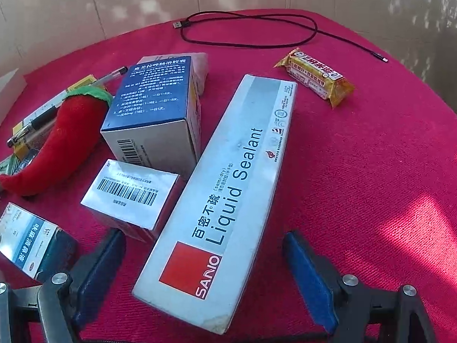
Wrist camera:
the long liquid sealant box/the red-covered table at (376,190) farther from lens ... the red-covered table
gripper opening for the long liquid sealant box ... 4.2 centimetres
3D distance between the long liquid sealant box at (225,198) and the red-covered table ... 11.1 centimetres
